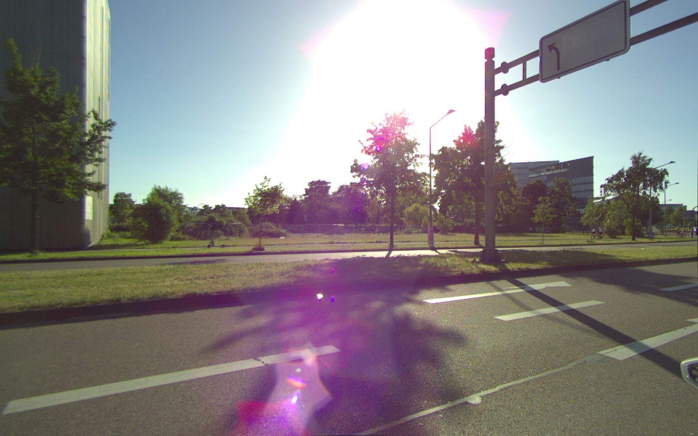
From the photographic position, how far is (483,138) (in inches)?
480

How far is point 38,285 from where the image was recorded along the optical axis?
6687 mm

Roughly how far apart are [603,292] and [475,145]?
78.9 ft

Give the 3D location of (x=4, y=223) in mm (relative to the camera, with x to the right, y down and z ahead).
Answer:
(-20794, 203, 21428)

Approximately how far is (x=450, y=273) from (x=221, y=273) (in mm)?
5688

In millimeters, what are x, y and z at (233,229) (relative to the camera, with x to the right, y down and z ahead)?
(-15735, 1143, 47872)

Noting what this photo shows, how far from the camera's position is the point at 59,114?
1654cm

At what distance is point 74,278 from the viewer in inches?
293

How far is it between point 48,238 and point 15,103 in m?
9.87

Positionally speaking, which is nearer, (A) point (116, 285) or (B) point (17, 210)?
(A) point (116, 285)

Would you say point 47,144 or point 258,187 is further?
point 258,187

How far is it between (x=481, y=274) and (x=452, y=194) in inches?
943

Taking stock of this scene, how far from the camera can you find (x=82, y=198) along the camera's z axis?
23361mm

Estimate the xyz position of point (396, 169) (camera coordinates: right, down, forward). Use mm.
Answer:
(3267, -3599, 26129)

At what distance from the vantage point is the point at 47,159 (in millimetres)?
17641

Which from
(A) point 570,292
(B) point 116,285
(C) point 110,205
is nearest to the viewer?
(B) point 116,285

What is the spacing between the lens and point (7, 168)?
57.4 feet

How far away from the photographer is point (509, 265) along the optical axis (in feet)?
35.2

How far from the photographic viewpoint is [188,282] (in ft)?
23.3

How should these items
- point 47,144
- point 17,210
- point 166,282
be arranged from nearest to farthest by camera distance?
point 166,282 → point 47,144 → point 17,210

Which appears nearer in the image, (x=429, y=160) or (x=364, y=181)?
(x=364, y=181)

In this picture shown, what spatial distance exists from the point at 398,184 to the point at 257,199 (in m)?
10.8

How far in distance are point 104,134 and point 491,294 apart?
19.3m
